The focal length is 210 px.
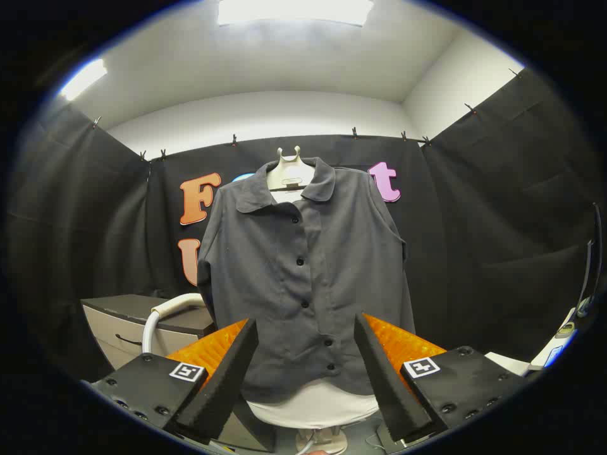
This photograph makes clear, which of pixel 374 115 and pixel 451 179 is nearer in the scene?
pixel 451 179

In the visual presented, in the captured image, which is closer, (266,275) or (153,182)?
(266,275)

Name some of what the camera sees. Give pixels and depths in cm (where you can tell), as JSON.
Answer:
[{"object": "white form", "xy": [317, 407]}, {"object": "dark grey buttoned shirt", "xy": [303, 278], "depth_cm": 39.7}, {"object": "thin dark stand", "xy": [591, 265]}, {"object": "white hanger", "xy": [290, 170]}, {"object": "white hose", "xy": [150, 330], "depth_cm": 32.4}]

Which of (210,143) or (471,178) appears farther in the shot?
(210,143)

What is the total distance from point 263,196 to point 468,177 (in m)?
1.149

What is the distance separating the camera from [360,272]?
0.406m

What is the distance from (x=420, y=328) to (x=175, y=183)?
1.836m

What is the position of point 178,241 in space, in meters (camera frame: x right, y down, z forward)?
(-0.778, 0.093, 1.122)

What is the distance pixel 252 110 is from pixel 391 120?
1297 millimetres

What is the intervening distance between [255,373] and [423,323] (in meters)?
0.985

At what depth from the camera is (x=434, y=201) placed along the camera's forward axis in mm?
1050

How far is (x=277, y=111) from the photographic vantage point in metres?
1.527

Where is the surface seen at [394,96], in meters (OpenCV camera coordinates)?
(1.040, -1.756, 1.749)

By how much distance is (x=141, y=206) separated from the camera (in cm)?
109.0

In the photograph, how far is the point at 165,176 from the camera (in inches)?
47.08

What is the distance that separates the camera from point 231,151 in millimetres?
1256

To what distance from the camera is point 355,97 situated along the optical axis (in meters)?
1.696

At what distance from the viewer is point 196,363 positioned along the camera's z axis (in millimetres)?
72
